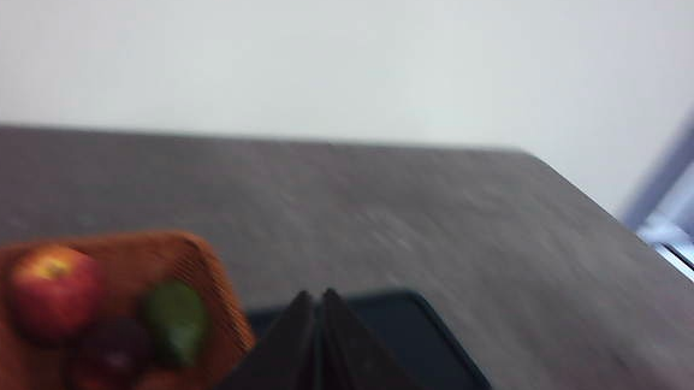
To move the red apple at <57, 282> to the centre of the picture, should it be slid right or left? Right.
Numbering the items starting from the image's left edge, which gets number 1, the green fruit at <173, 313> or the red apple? The red apple.
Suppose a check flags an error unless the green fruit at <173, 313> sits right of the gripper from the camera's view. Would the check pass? No.
